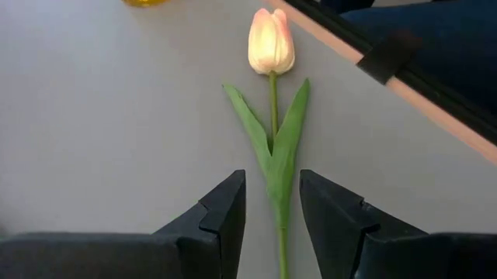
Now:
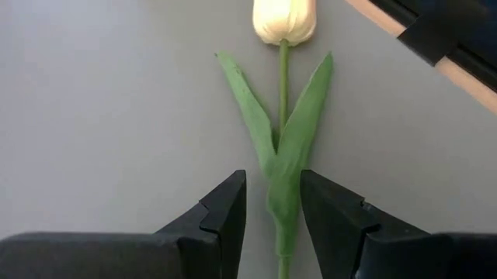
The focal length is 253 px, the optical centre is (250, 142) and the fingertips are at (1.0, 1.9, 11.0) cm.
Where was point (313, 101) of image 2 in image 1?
[296, 116]
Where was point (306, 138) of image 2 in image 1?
[293, 141]
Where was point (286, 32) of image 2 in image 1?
[273, 65]
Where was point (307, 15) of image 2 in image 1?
[288, 51]
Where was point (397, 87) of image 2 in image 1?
[358, 102]
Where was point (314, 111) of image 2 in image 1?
[298, 124]
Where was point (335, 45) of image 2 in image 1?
[311, 72]
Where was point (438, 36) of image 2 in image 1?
[387, 61]
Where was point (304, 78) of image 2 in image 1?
[290, 98]
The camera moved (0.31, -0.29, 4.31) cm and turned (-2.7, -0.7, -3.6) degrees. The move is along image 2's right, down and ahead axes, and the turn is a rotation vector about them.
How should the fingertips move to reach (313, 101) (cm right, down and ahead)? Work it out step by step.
Match in image 1: (296, 116)
Lens distortion: small
Corrected for the turn = (296, 116) rotated by (2.7, 0.7, 3.6) degrees = (301, 107)
Disparity in x = 301 - 313 = -12 px
Pixels from centre = 301 - 250 = 51 px
Depth = (focal length · move right - pixels from centre · move ahead) / disparity = (253 · 0.31 - 51 · 4.31) / (-12) = (78.43 - 219.81) / (-12) = -141.38 / (-12) = 11.8 cm
Right of the camera = (x - centre x) · depth / focal length = (313 - 250) · 11.8 / 253 = 2.9 cm
Down from the camera = (y - centre y) · depth / focal length = (101 - 142) · 11.8 / 253 = -1.9 cm
From the fingertips = (right, down, depth) - fingertips = (2.9, -1.9, 11.8) - (1.0, 1.9, 11.0) = (1.9, -3.8, 0.8) cm
Between the fingers? no
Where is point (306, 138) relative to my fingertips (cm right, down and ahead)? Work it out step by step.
Match in image 1: (293, 141)
Lens distortion: small
Corrected for the turn = (293, 141) rotated by (2.7, 0.7, 3.6) degrees = (297, 132)
Disparity in x = 297 - 306 = -9 px, too small to triangulate
Estimated depth ≈ 12.1 cm
Right of the camera = (x - centre x) · depth / focal length = (306 - 250) · 12.1 / 253 = 2.7 cm
Down from the camera = (y - centre y) · depth / focal length = (138 - 142) · 12.1 / 253 = -0.2 cm
From the fingertips = (right, down, depth) - fingertips = (2.7, -0.2, 12.1) - (1.0, 1.9, 11.0) = (1.7, -2.1, 1.1) cm
Between the fingers? no
